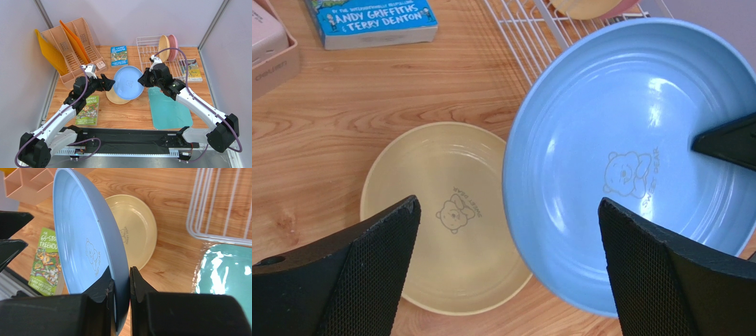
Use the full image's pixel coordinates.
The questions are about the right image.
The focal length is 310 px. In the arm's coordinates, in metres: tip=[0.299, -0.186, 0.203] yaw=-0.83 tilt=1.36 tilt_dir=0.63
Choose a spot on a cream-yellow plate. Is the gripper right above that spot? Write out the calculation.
Cream-yellow plate: at (451, 214)
Spot straight below the gripper: (418, 262)
Gap right in the picture ≈ 0.029 m
Gap up in the picture ≈ 0.054 m
Picture right, in the arm's axes = (cos(yaw), sin(yaw)) = (cos(-0.83), sin(-0.83)) = (0.675, -0.738)
Picture up, in the arm's axes = (-sin(yaw), cos(yaw)) = (0.738, 0.675)
Move = gap right · picture right + gap up · picture up = 0.029 · (0.675, -0.738) + 0.054 · (0.738, 0.675) = (0.059, 0.015) m
Target = tip + move = (0.299, -0.186) + (0.059, 0.015) = (0.358, -0.171) m
Distance to move = √(0.059² + 0.015²) = 0.061 m
Lined up (within 0.02 m)? 0.061 ≥ 0.02, so no
